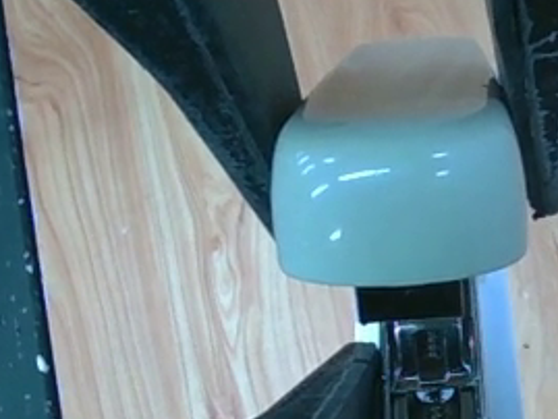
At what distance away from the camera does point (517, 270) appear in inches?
12.40

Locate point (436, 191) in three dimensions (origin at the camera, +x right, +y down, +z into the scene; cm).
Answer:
(1.7, -0.2, 9.3)

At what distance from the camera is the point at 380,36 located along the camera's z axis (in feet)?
1.236

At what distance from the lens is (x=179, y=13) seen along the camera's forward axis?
0.095 m

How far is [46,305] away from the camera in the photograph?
0.388 m

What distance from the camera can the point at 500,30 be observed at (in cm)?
9.7

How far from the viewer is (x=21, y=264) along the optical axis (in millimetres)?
398

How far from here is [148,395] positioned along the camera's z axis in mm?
354

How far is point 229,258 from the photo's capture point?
36.4 centimetres

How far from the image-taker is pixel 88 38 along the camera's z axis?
435mm
